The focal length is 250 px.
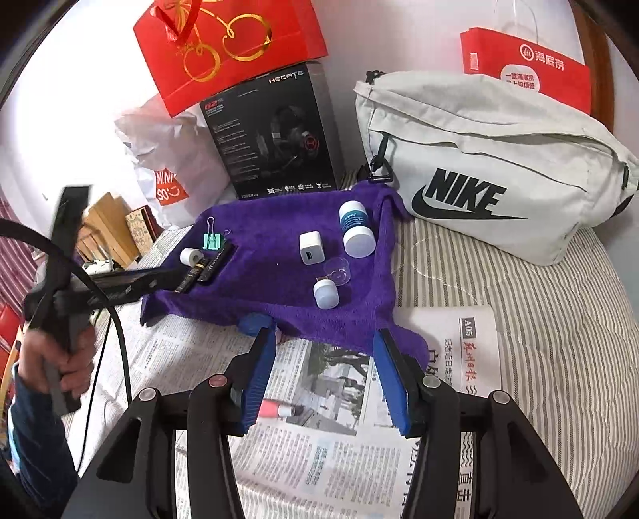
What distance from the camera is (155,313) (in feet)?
0.97

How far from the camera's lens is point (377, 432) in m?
0.16

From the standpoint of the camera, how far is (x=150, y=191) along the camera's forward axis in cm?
41.2

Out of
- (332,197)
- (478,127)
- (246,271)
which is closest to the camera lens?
(478,127)

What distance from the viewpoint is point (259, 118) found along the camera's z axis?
33.5 cm

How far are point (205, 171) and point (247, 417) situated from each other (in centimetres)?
46.0

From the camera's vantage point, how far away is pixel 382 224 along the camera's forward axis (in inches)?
10.80

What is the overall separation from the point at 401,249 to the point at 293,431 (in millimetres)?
231

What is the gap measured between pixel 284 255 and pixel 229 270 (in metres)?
0.08

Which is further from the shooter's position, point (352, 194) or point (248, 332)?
point (352, 194)

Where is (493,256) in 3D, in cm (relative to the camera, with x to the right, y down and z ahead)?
(20.2, -2.0, 24.7)

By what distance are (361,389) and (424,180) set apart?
0.756ft

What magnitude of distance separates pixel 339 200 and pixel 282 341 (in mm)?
210

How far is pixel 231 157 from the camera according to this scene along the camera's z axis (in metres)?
0.40

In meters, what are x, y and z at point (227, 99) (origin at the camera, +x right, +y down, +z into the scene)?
(-0.165, -0.290, 0.309)

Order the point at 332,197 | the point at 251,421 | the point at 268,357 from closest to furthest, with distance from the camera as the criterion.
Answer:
the point at 251,421
the point at 268,357
the point at 332,197

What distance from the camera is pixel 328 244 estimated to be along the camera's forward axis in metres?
0.32

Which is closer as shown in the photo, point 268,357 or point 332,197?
point 268,357

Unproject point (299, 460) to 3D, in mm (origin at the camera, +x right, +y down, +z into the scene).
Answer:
(-21, 147, 151)

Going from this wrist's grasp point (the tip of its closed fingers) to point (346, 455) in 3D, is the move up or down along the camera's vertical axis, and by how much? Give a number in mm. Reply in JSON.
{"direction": "down", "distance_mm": 102}

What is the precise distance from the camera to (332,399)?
0.18 m

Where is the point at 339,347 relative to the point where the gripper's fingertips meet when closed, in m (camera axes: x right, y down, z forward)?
(0.011, 0.032, 0.088)

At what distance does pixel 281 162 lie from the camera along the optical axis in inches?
15.49

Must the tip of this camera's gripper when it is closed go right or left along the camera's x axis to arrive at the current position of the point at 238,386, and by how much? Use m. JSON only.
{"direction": "left", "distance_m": 0.031}

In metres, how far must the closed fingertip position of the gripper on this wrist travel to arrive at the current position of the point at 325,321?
0.07

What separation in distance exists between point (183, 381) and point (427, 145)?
1.255 feet

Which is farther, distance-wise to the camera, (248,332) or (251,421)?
(248,332)
